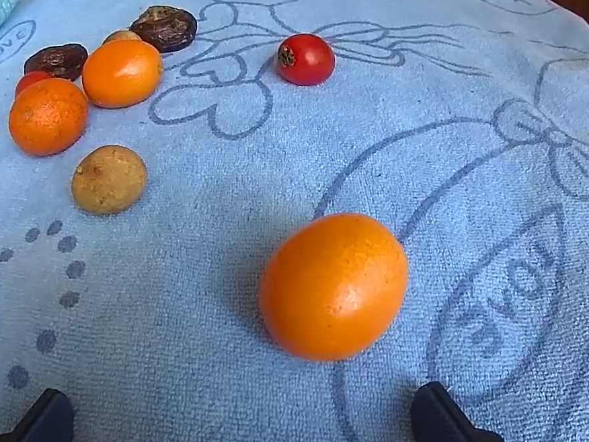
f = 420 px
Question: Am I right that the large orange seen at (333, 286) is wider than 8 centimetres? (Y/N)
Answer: N

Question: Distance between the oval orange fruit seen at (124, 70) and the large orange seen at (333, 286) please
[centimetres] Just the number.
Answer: 15.0

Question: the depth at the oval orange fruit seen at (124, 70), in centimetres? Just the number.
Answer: 17.6

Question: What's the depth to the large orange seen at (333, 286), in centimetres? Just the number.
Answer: 9.6

